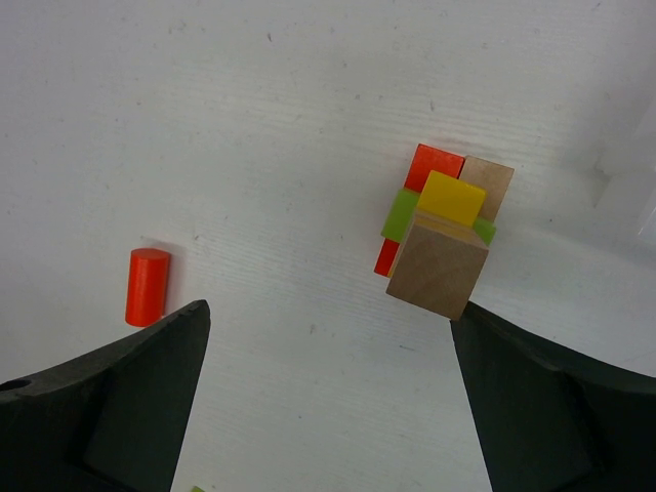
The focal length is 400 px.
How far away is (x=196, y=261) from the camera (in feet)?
0.927

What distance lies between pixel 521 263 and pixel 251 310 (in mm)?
175

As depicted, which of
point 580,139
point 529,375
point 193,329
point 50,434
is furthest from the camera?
point 580,139

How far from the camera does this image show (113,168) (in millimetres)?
285

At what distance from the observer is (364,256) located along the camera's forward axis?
254 mm

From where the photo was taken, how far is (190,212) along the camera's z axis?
0.909 ft

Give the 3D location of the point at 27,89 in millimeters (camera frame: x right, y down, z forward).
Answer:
(-225, -119, 290)

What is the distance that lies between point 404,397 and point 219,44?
0.255 meters

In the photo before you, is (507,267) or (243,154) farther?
(243,154)

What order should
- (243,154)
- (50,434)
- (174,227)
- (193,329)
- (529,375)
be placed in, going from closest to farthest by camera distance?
1. (50,434)
2. (529,375)
3. (193,329)
4. (243,154)
5. (174,227)

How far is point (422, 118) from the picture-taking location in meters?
0.232

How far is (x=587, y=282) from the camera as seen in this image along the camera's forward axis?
0.227 m

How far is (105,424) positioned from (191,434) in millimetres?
261

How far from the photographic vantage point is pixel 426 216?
152 mm

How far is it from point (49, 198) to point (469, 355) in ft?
1.055

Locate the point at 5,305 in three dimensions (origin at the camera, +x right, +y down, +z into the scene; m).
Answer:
(-0.275, 0.045, 0.331)

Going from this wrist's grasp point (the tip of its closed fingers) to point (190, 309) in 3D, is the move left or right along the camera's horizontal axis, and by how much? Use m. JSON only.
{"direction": "left", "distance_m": 0.047}

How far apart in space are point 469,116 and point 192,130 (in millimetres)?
176

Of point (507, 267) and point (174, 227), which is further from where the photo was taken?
point (174, 227)

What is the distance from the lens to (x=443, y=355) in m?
0.253

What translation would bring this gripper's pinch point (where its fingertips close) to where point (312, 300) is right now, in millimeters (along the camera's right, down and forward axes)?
(-15, 14, 118)

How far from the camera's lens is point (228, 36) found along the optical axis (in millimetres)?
250

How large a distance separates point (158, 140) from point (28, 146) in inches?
4.44

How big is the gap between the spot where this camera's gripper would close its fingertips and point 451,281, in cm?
4.5

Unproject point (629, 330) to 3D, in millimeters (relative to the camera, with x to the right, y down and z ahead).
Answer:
(167, 44, 227)

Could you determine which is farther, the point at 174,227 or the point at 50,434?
the point at 174,227

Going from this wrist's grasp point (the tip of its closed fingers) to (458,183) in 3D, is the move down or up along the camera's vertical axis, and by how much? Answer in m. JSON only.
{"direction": "up", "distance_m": 0.046}
